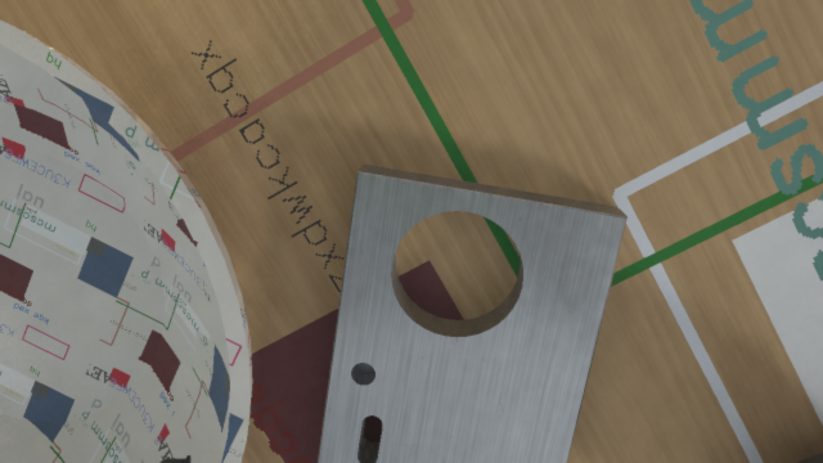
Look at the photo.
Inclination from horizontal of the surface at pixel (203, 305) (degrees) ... 48°
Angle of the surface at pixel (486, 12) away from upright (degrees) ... 90°
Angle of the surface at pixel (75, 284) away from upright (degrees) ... 90°
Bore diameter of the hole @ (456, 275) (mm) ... 35 millimeters
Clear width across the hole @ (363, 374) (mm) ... 7 millimeters
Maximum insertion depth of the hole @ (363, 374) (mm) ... 7 millimeters
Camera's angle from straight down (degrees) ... 15°
